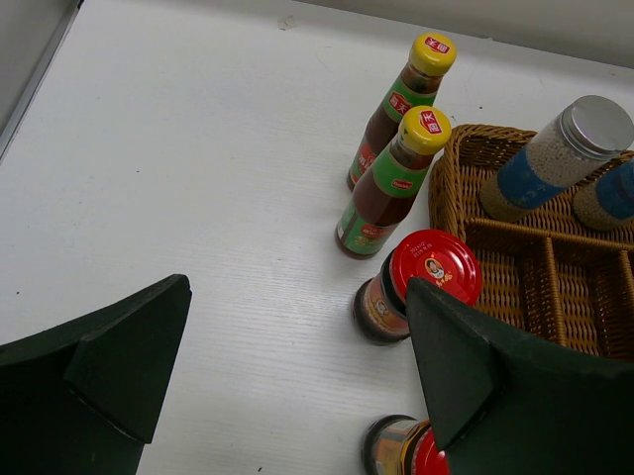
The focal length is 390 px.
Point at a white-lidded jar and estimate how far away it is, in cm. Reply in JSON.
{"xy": [592, 129], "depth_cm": 31.8}
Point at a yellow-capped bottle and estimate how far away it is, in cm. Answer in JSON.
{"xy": [383, 195], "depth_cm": 30.6}
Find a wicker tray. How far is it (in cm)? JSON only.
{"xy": [578, 301], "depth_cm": 42.1}
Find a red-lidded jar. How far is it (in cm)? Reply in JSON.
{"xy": [432, 254], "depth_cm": 27.7}
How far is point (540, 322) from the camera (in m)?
0.377
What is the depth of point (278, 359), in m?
0.362
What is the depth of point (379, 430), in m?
0.323
